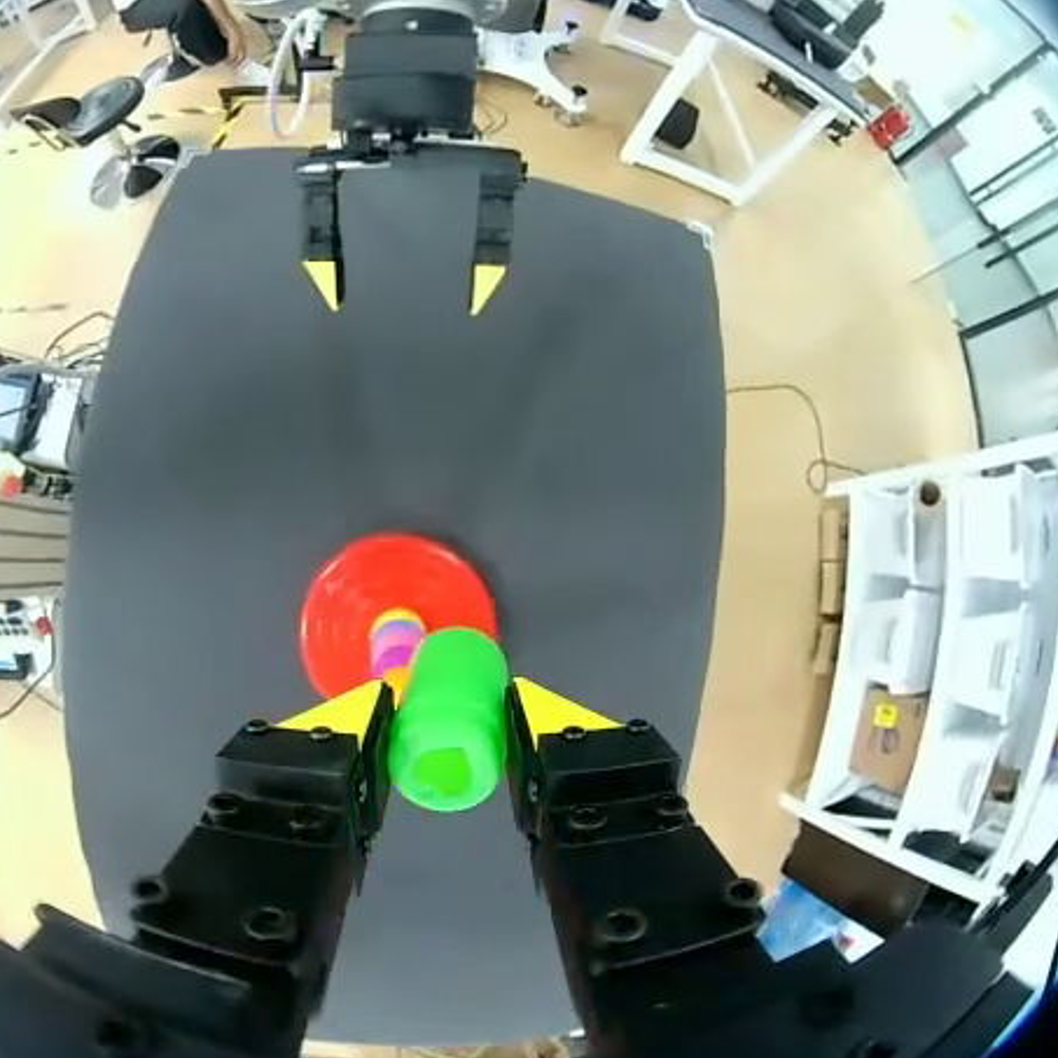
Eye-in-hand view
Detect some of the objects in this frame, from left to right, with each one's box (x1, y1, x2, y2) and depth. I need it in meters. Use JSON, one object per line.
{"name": "red plate", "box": [299, 533, 497, 698], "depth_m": 0.405}
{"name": "cardboard box", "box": [813, 621, 841, 675], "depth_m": 1.275}
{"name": "cardboard box", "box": [820, 561, 845, 617], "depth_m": 1.301}
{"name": "cardboard box", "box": [820, 504, 848, 561], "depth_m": 1.337}

